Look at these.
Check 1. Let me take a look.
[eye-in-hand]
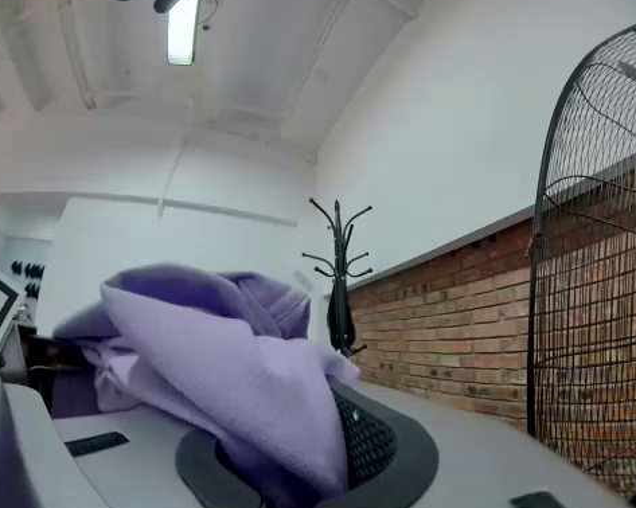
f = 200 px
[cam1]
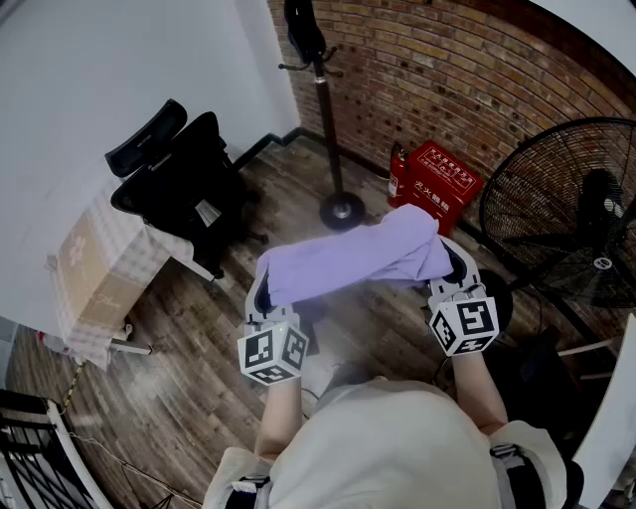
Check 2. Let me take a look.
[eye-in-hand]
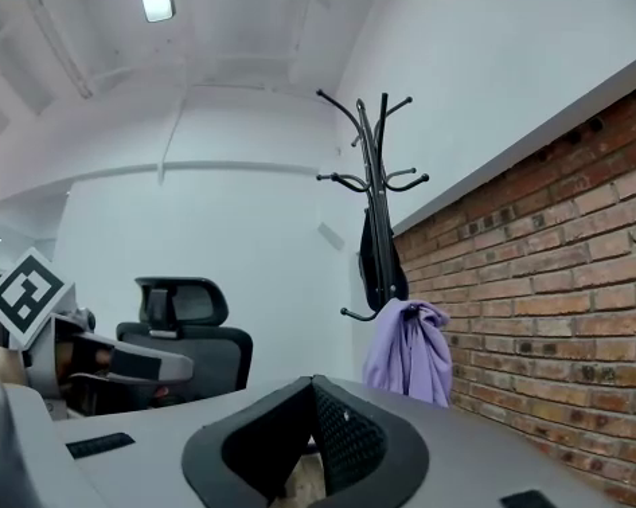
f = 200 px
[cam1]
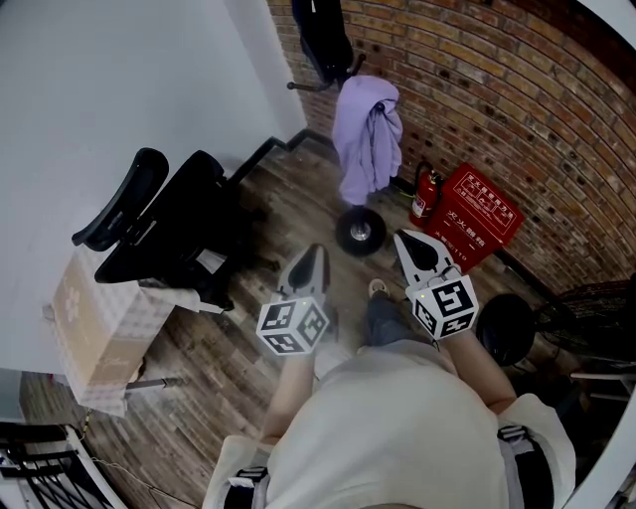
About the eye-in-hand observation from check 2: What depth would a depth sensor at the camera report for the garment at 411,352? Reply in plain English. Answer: Somewhere near 0.31 meters.
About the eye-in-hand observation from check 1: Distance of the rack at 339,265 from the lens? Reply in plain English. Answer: Its depth is about 0.86 meters.
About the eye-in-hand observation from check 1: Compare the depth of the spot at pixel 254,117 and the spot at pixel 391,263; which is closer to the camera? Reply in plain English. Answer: Pretty sure it's the spot at pixel 391,263.
